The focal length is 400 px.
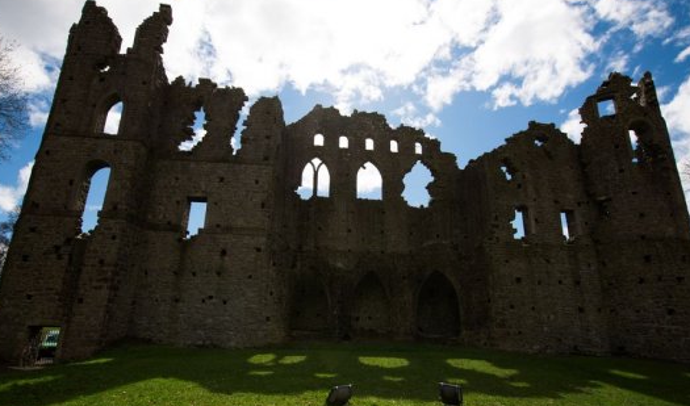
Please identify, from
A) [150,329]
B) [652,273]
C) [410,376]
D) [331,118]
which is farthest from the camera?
[331,118]

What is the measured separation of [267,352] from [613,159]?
75.5 ft

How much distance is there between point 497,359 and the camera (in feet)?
57.0

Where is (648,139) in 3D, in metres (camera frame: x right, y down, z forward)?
(18.81, -3.90, 25.27)

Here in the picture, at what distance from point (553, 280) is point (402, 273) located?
333 inches

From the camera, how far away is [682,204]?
76.3 ft

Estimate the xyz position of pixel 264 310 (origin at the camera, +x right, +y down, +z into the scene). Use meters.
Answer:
(-3.96, 5.32, 19.64)

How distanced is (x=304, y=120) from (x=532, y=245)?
16.5 metres

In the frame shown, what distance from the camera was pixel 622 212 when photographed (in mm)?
23707

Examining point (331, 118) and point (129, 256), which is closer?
point (129, 256)

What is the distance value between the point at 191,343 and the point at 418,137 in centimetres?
1948

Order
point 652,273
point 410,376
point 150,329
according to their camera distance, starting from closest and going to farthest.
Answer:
point 410,376 < point 150,329 < point 652,273

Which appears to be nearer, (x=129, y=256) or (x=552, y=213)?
(x=129, y=256)

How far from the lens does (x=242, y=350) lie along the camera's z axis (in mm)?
17743

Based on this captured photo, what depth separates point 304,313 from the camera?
2473 cm

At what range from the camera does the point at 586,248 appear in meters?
23.8

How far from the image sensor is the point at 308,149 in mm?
26856

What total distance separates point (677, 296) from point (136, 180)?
28259 mm

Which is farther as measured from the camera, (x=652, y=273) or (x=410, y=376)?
(x=652, y=273)

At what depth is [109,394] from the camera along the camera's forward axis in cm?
1024

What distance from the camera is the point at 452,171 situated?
27.9m

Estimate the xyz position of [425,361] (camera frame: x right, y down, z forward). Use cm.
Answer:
(322, 641, 1615)

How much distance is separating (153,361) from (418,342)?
14.3 m
